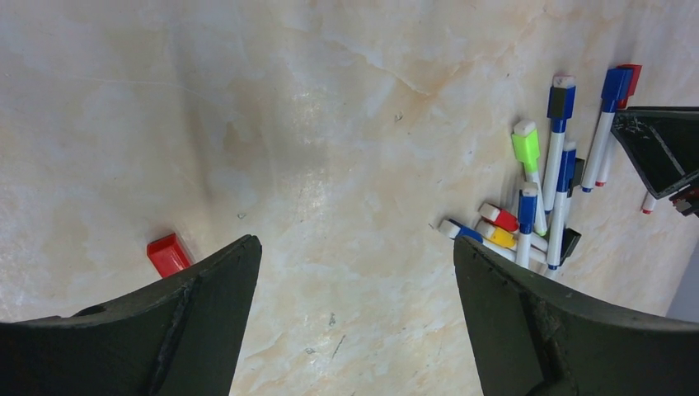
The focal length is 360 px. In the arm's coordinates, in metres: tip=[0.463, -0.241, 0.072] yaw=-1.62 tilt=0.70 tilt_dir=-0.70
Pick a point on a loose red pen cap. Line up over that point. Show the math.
Loose red pen cap: pixel (168, 254)
Spot straight below the gripper: (310, 204)
Error right in the picture ≈ -0.071 m
Error up in the picture ≈ -0.008 m
Picture right, in the arm's axes = (cos(yaw), sin(yaw)) = (cos(-1.62), sin(-1.62)) = (-0.049, -0.999)
Picture up, in the arm's axes = (-sin(yaw), cos(yaw)) = (0.999, -0.049)
Move = error right × picture right + error up × picture up = -0.071 × (-0.049, -0.999) + (-0.008) × (0.999, -0.049) = (-0.005, 0.071) m
Goal = tip + move = (0.463, -0.241) + (-0.005, 0.071) = (0.458, -0.170) m
Length of the move = √((-0.005)² + 0.071²) = 0.071 m
Lined up to begin with (within 0.02 m)? 0.071 ≥ 0.02, so no
